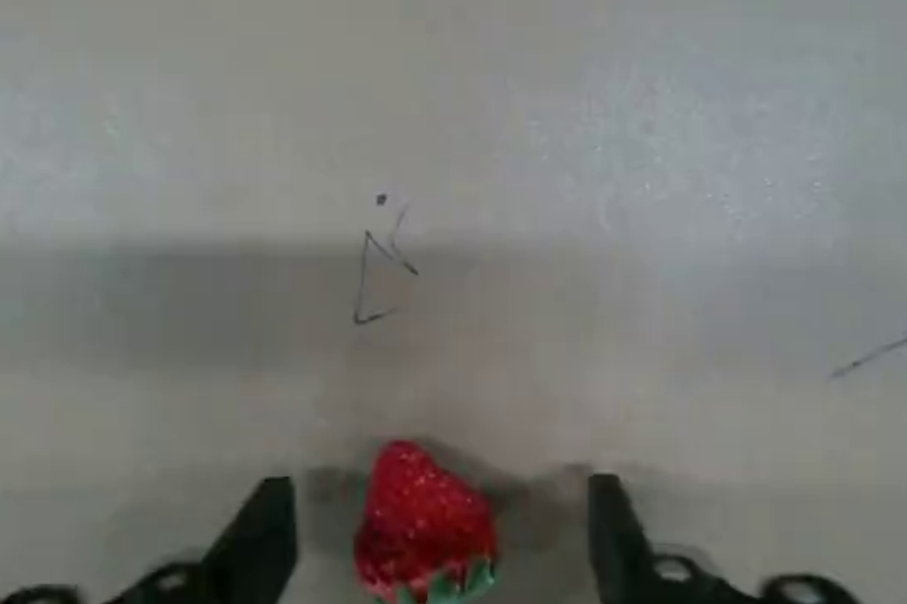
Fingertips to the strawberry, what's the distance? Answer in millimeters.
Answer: 20 mm
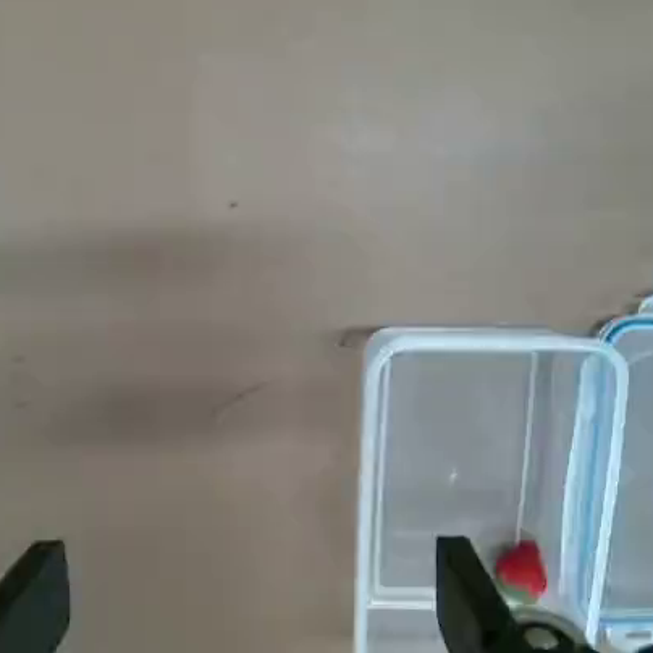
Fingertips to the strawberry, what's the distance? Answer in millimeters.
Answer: 289 mm
